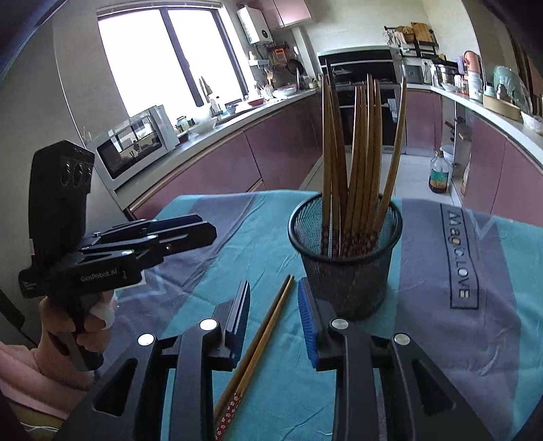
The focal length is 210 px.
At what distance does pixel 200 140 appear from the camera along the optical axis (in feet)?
2.675

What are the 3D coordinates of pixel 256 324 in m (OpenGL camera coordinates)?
(-0.019, -0.098, -0.213)

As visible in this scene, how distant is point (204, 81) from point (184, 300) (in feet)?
4.858

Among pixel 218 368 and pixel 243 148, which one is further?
pixel 243 148

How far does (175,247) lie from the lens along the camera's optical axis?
0.136 m

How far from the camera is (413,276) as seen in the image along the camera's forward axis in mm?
192

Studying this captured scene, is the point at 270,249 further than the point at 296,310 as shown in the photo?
Yes

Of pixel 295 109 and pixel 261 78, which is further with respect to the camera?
pixel 261 78

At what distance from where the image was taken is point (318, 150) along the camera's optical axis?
2.078 meters

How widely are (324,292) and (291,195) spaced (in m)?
0.230

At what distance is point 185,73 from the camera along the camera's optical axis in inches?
49.67

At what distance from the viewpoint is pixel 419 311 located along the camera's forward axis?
6.34 inches

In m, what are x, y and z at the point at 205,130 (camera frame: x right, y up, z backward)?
(-0.397, 0.607, -1.058)

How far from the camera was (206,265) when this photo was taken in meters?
0.308

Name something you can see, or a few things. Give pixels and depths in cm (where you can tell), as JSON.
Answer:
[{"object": "blue cloth", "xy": [278, 234], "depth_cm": 31.3}, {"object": "black mesh cup", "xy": [346, 262]}]

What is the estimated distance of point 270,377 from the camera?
6.44 inches

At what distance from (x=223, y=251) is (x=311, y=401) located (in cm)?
24.6

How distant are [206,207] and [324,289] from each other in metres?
0.354
